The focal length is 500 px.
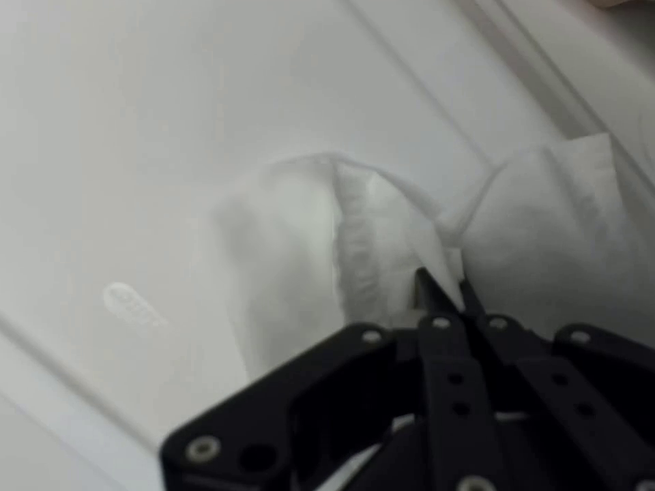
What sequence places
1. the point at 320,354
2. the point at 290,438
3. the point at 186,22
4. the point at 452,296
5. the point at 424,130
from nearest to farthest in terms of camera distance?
the point at 290,438 → the point at 320,354 → the point at 452,296 → the point at 186,22 → the point at 424,130

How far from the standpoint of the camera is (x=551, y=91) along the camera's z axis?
0.262 meters

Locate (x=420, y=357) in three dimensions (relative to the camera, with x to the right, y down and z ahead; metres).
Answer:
(0.021, 0.025, 0.111)

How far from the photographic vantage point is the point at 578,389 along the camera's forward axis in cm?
9.3

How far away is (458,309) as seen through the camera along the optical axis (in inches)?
5.39

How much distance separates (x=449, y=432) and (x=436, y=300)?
65 millimetres

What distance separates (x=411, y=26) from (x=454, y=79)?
35mm

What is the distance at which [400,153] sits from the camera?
0.877 feet

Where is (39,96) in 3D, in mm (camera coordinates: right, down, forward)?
(-134, -70, 240)

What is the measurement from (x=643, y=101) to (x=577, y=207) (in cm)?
14.9

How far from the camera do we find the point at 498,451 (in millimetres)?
76

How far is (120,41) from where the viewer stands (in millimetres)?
233

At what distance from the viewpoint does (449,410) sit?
88 mm

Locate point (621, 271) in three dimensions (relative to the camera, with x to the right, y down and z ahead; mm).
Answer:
(96, 9, 159)

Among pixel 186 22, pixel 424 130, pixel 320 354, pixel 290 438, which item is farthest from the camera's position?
pixel 424 130

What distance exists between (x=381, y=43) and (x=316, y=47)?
0.033 metres

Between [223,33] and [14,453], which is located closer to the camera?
[223,33]

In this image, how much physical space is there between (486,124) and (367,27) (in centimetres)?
8.2

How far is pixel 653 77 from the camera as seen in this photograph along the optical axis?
25.7cm

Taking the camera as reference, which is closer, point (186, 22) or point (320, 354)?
point (320, 354)

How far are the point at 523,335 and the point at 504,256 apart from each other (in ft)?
0.153

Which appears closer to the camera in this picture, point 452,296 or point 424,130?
point 452,296

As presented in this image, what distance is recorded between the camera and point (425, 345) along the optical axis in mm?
117
